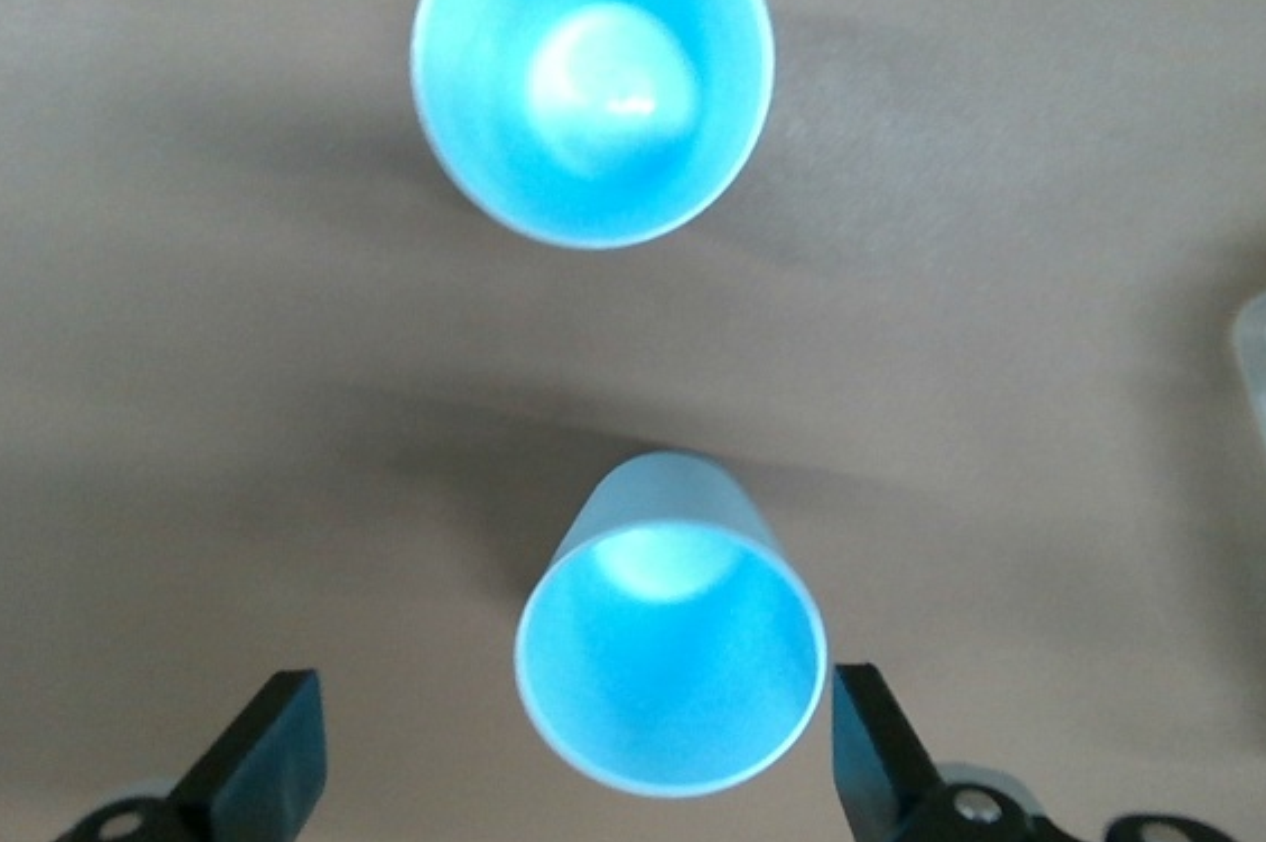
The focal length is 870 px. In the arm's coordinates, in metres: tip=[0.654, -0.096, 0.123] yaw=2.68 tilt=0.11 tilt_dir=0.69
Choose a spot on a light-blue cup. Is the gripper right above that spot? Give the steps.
Light-blue cup: pixel (594, 57)
Where the gripper would land: (608, 510)
Error right in the picture ~ -0.004 m
Error up in the picture ~ 0.127 m
Picture right, in the arm's axes = (cos(yaw), sin(yaw)) = (cos(2.68), sin(2.68)) = (-0.895, 0.445)
Picture up, in the arm's axes = (-sin(yaw), cos(yaw)) = (-0.445, -0.895)
Move = error right * picture right + error up * picture up = -0.004 * (-0.895, 0.445) + 0.127 * (-0.445, -0.895) = (-0.053, -0.115) m
Target = tip + move = (0.654, -0.096) + (-0.053, -0.115) = (0.601, -0.211) m
Length of the move = sqrt((-0.053)**2 + (-0.115)**2) = 0.127 m
Lined up (within 0.02 m)? 0.127 >= 0.02, so no
